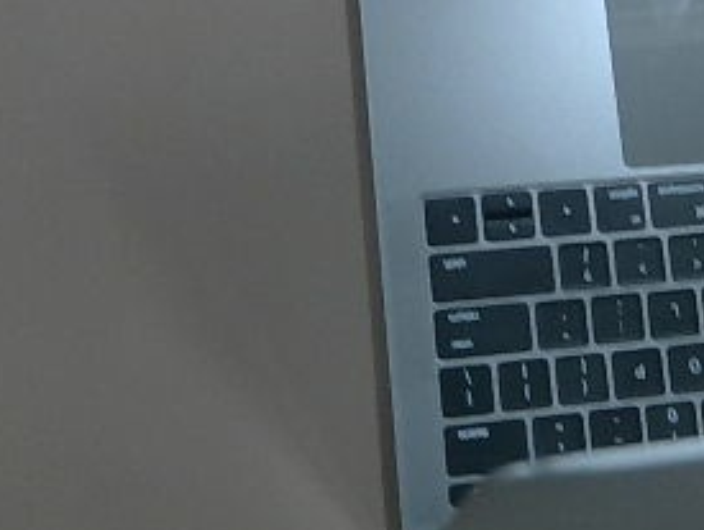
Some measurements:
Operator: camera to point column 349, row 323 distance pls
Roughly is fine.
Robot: 39 cm.
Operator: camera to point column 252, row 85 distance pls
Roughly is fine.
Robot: 40 cm.
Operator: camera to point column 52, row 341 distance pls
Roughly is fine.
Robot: 39 cm.
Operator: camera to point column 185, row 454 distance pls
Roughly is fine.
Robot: 39 cm.
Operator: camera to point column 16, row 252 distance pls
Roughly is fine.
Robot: 39 cm.
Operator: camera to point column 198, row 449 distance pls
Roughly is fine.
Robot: 39 cm.
